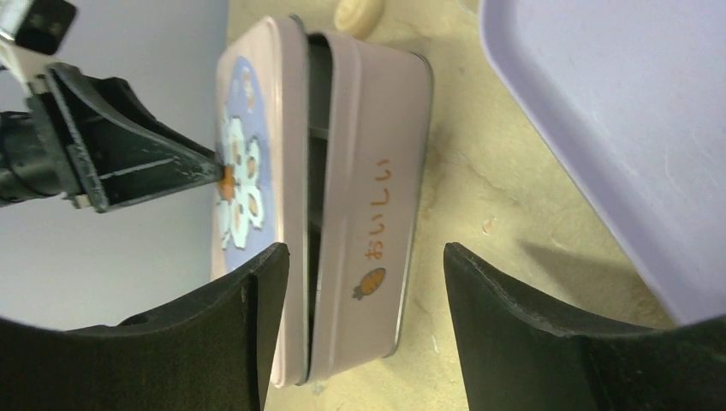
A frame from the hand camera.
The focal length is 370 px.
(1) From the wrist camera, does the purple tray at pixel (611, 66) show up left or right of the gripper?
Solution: right
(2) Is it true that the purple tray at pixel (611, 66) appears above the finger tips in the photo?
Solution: yes
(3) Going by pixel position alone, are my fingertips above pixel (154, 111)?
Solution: no
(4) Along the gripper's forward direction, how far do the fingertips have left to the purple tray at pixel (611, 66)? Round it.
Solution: 3 cm
